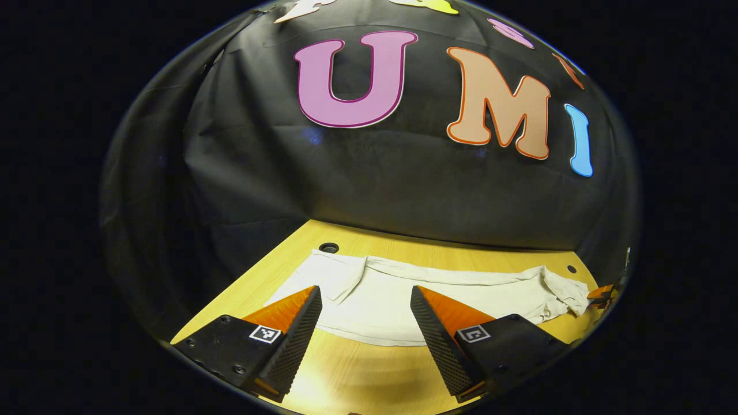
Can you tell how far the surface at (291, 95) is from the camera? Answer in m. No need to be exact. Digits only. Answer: 0.35
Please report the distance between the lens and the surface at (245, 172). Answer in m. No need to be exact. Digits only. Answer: 0.48
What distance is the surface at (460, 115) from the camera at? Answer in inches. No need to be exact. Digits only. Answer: 12
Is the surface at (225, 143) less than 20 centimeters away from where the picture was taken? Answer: No.
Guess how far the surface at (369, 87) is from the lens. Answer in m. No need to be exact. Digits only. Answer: 0.31
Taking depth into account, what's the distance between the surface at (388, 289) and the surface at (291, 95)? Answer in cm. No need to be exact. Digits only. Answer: 56
